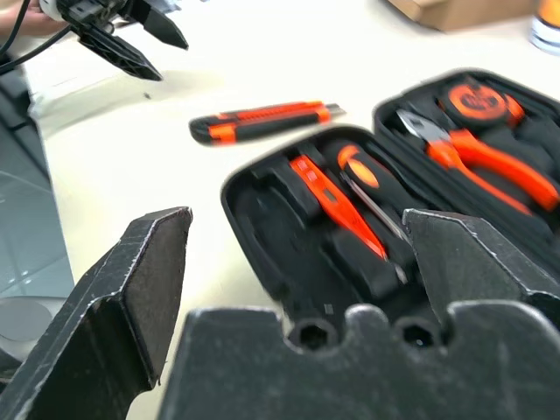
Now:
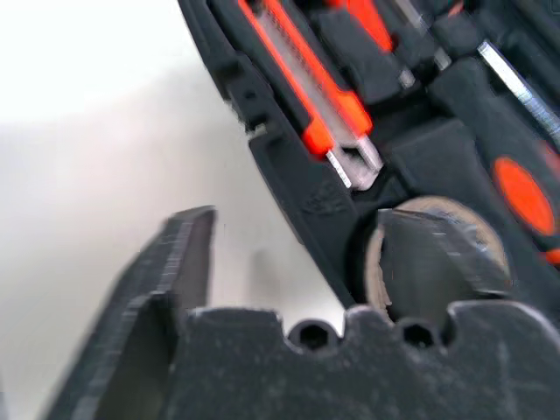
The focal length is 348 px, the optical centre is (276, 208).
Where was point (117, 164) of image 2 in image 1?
hidden
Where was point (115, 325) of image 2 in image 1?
on the gripper
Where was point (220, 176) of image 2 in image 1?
hidden
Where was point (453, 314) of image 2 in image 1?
on the gripper
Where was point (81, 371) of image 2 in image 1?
on the gripper
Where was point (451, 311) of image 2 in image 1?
on the gripper
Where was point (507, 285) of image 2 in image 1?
on the gripper
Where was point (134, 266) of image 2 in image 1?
on the gripper
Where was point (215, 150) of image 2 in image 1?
hidden
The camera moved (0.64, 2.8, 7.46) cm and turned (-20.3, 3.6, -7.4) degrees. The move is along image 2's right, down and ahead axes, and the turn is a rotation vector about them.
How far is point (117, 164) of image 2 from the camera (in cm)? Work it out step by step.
In image 1: hidden, so can't triangulate
Depth by eye ≈ 14.4 cm
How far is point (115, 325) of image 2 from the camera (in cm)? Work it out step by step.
In image 1: it moves with the camera, so can't triangulate
Depth by eye ≈ 6.3 cm
